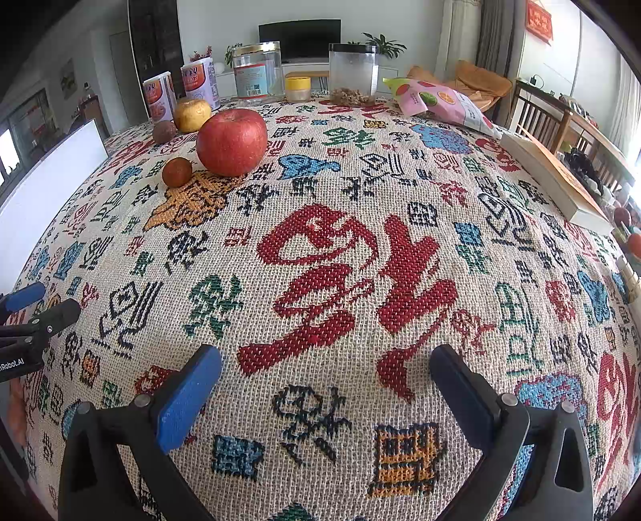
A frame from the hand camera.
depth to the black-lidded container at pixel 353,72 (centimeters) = 29.2
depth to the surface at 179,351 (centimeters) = 10.7
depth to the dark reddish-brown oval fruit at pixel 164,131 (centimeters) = 26.1
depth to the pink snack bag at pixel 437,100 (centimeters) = 27.7
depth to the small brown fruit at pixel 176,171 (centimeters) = 18.2
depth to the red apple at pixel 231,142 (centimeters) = 16.5
